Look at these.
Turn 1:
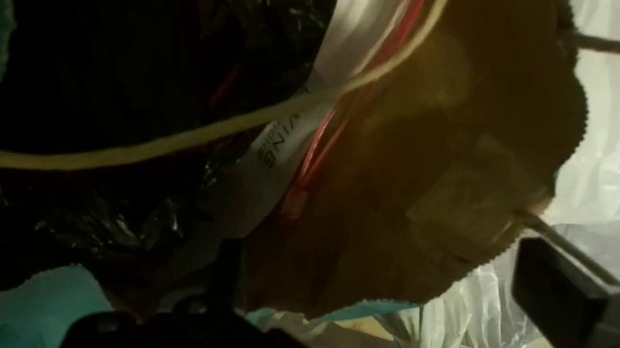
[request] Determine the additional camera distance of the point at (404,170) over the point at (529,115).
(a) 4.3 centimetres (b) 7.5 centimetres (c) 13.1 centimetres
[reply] a
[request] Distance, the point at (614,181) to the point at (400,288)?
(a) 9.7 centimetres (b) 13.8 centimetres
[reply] a
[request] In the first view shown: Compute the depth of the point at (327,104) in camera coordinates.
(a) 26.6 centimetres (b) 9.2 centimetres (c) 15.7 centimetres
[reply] a
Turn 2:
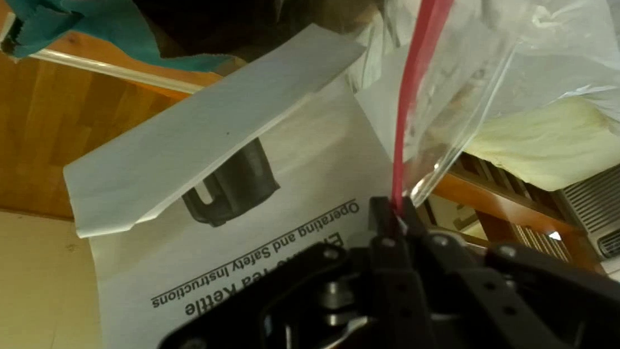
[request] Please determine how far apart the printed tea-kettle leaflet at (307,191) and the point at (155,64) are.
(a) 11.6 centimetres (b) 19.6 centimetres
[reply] b
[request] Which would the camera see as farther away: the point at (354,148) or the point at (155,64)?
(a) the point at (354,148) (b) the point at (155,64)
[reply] b
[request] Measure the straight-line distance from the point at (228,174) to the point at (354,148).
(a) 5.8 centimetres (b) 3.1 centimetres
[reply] a
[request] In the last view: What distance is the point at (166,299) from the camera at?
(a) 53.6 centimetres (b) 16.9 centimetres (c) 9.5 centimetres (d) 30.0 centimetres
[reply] b
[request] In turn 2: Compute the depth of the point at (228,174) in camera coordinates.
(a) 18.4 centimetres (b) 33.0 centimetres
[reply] a
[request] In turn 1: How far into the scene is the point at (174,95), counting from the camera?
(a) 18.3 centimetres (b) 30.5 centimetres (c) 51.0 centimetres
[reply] a
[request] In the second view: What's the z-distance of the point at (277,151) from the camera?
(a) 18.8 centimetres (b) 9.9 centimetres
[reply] a
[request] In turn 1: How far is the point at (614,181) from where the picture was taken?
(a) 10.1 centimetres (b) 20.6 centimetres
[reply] b
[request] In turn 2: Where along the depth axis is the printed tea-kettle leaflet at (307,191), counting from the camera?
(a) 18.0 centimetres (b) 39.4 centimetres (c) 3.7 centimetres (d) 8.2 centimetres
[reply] a
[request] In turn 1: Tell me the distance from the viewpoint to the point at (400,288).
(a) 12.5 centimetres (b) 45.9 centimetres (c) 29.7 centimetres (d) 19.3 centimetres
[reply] d
